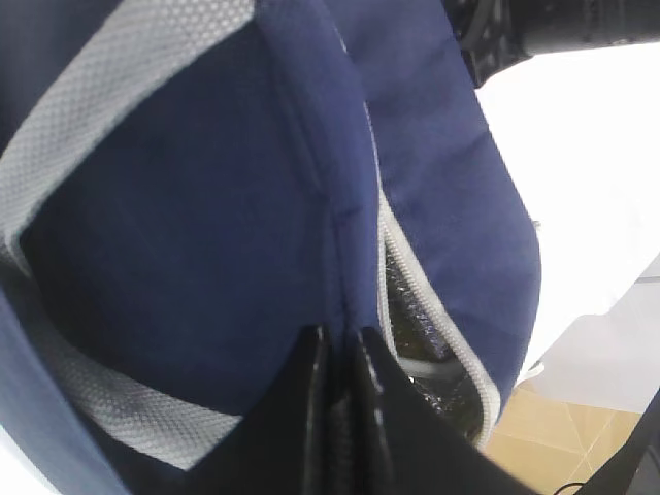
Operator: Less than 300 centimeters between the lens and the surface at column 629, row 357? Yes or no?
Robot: Yes.
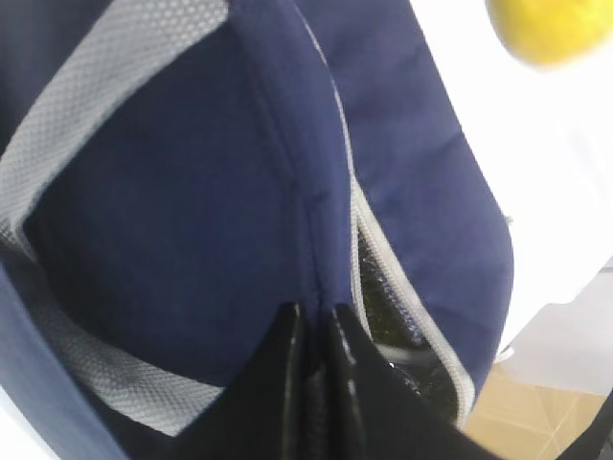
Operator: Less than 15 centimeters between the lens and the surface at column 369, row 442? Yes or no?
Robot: Yes.
